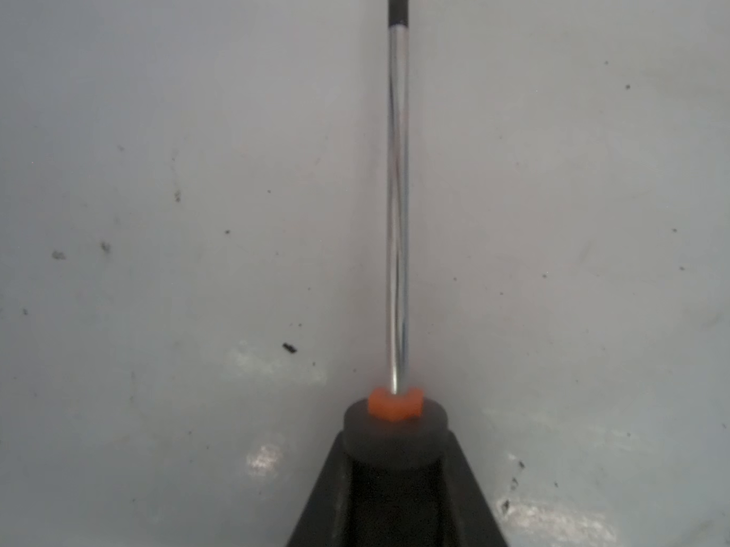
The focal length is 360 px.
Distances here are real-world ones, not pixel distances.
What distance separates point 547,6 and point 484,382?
104 mm

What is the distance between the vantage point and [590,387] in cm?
9.7

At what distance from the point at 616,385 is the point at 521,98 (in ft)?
0.27

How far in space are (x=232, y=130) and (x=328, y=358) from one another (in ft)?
0.22

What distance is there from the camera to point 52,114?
0.356 ft

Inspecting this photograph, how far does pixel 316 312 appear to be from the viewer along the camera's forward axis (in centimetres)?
10.4

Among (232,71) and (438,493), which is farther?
(232,71)

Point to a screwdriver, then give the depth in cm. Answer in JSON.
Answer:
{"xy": [397, 188], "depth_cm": 10.0}

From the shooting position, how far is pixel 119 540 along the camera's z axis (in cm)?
11.0

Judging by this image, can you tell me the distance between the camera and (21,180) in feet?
0.36

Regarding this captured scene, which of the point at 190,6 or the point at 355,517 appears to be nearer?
the point at 355,517

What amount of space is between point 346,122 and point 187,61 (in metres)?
0.05

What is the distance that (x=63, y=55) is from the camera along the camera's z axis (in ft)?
0.35

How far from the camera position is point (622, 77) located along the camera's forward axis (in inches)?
3.73

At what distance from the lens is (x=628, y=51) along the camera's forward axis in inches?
3.72

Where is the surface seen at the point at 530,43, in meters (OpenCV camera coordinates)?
(0.049, -0.063, 0.097)

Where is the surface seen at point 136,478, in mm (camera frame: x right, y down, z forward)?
(-62, 53, 109)
